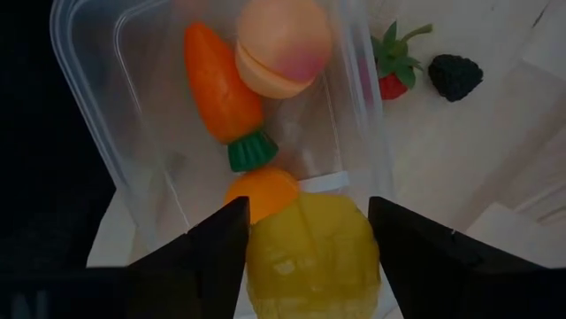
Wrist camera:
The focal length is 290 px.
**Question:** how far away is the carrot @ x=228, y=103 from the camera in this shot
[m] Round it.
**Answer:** About 0.16 meters

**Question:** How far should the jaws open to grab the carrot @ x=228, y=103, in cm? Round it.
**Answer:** About 3 centimeters

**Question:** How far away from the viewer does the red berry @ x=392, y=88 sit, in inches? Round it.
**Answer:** About 7 inches

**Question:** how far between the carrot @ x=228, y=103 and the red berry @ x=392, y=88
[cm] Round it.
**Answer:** About 10 centimeters

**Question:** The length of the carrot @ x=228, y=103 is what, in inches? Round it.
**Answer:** About 3 inches

